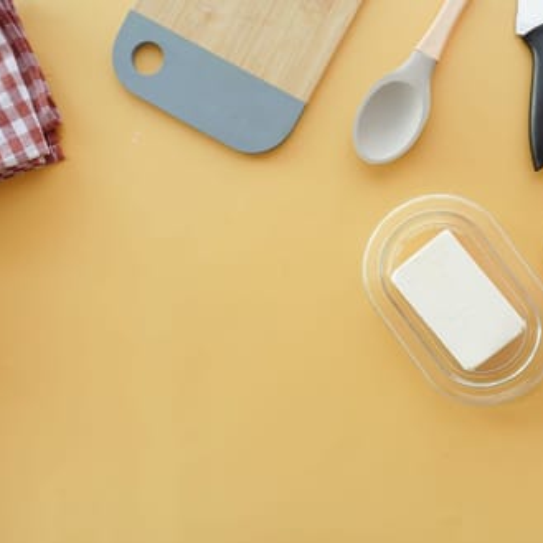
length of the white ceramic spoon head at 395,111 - 9.7 centimeters
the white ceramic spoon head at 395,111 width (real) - 5.3 centimeters
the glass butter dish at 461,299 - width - 12.1 centimeters
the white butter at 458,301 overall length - 10.1 centimeters
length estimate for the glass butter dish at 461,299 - 18.5 centimeters
